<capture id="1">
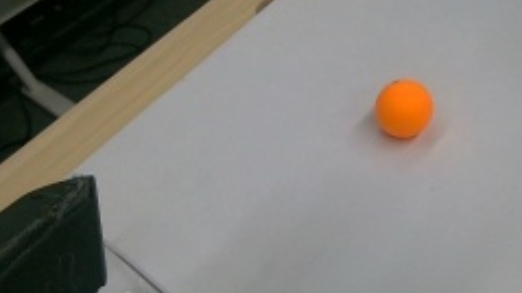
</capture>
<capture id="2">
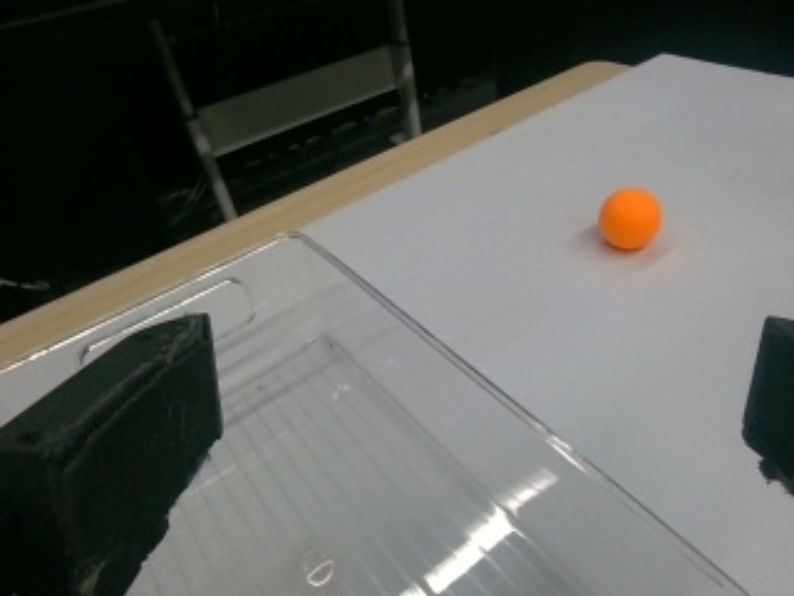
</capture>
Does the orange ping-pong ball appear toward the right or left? right
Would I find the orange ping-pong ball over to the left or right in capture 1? right
